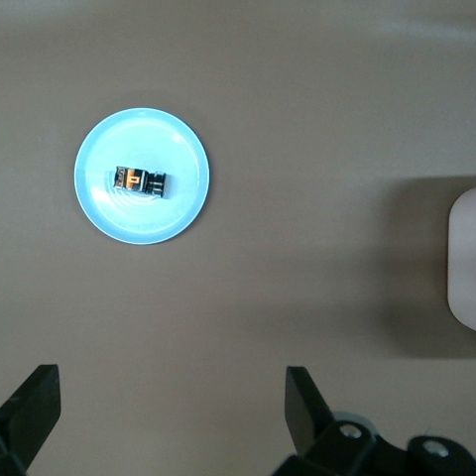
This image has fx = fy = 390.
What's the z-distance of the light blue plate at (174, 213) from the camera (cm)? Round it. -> 54 cm, roughly.
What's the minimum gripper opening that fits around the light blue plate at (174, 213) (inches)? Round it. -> It measures about 7 in.
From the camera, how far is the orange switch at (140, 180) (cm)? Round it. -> Approximately 51 cm.
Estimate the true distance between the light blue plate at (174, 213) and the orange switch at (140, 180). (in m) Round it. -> Approximately 0.07 m.
